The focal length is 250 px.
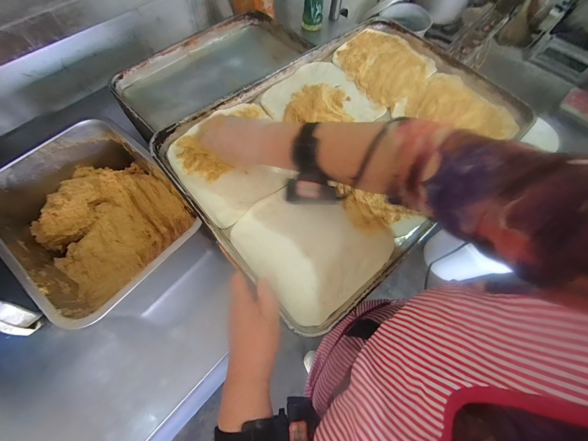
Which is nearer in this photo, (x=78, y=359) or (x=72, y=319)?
(x=72, y=319)

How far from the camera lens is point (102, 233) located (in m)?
0.495

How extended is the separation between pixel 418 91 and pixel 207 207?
471 millimetres

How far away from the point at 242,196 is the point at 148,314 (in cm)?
31.1

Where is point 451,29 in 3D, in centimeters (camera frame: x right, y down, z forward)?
(95.1, -115.7, 153.6)

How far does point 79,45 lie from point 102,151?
36.6 cm

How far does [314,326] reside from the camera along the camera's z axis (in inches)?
12.83

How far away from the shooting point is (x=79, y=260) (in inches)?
18.46

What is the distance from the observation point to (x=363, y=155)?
0.285m

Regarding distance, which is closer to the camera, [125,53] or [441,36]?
[125,53]

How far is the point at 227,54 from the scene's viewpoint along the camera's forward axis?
0.581 metres

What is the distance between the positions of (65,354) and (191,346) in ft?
0.730

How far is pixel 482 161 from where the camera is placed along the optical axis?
0.213m

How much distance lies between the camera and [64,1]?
1.353ft

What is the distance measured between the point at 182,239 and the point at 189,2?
33.01 inches

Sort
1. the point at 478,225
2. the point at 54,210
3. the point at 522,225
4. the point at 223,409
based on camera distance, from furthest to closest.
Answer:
1. the point at 54,210
2. the point at 223,409
3. the point at 478,225
4. the point at 522,225

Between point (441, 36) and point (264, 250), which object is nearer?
point (264, 250)

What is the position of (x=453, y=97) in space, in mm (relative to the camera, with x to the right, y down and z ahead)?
(322, -250, 514)

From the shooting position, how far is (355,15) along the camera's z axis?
4.785 ft

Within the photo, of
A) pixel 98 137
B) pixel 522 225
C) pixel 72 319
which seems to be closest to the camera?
pixel 522 225

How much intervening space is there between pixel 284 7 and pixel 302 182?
3.220 ft

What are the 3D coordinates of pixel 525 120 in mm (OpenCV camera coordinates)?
(445, -191, 487)

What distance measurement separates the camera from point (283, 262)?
1.184ft
